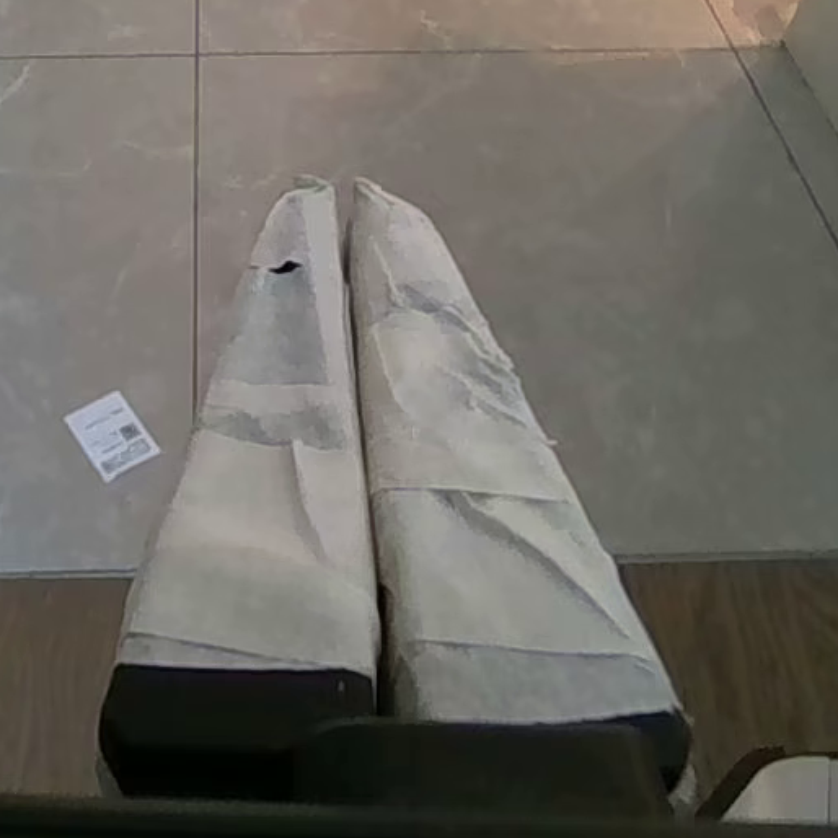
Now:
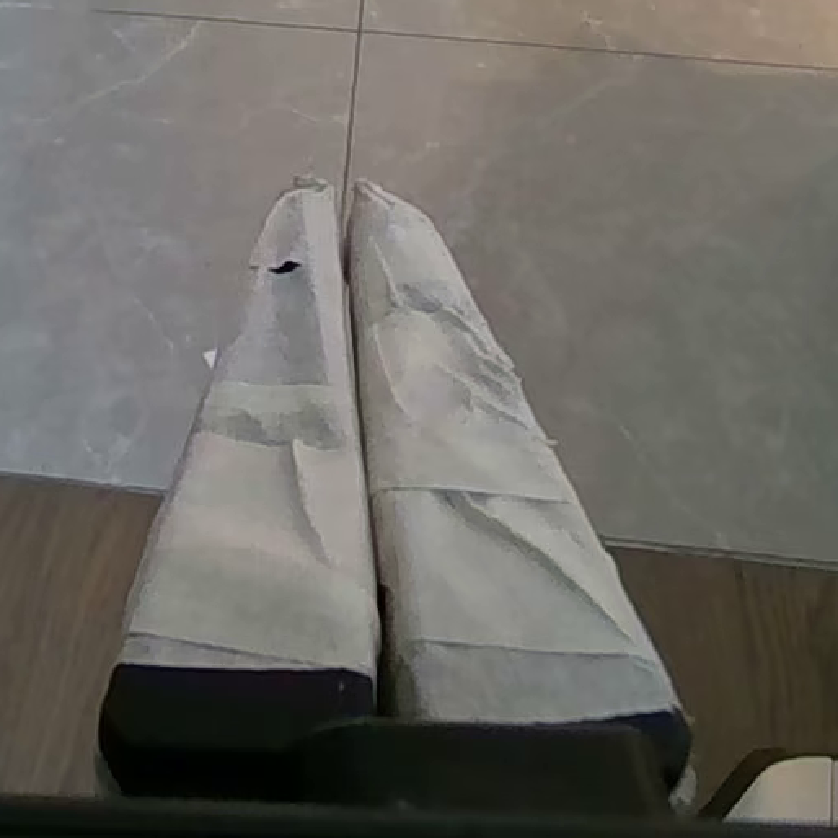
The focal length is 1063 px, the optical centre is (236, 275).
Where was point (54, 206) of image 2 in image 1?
out of view
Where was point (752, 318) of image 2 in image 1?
[611, 312]
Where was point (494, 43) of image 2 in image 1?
[334, 54]
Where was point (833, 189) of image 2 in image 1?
[676, 172]
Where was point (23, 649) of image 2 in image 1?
out of view
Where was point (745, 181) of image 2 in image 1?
[592, 172]
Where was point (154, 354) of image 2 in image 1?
[11, 425]
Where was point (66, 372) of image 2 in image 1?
out of view
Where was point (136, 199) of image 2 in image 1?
out of view
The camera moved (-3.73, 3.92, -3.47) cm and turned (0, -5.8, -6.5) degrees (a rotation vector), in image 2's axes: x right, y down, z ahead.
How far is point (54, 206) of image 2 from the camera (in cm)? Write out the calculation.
Same point in image 1: out of view, so can't triangulate
Depth ≈ 105.2 cm
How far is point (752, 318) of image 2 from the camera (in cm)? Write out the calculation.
Same point in image 1: (611, 312)
Lens distortion: small
With the camera's turn undone = (611, 312) rotated by (0, 5.8, 6.5) degrees = (730, 364)
Disparity in y = 364 - 318 = 46 px
Pixels from centre = 364 - 275 = 89 px
Depth = (focal length * move down - pixels from centre * move ahead) / disparity = (1063 * 3.92 - 89 * (-3.47)) / 46 = (4166.96 - (-308.83)) / 46 = 4475.79 / 46 = 97.3 cm
